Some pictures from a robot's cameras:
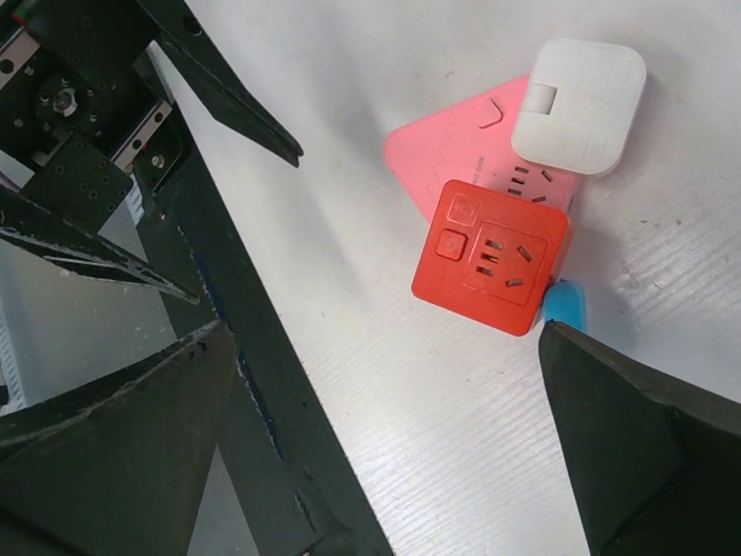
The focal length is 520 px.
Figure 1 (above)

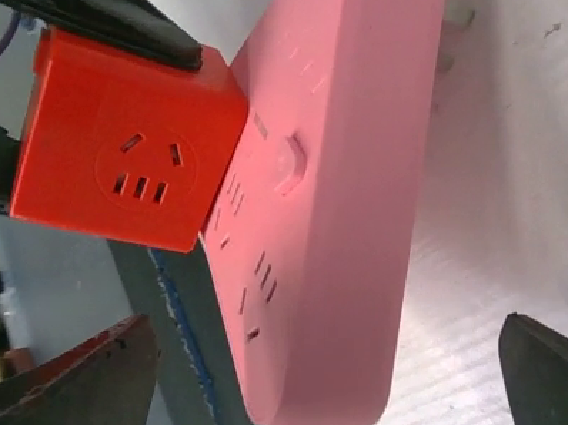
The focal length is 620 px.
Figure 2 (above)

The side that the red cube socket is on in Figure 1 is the right.
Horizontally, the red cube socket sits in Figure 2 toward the left.
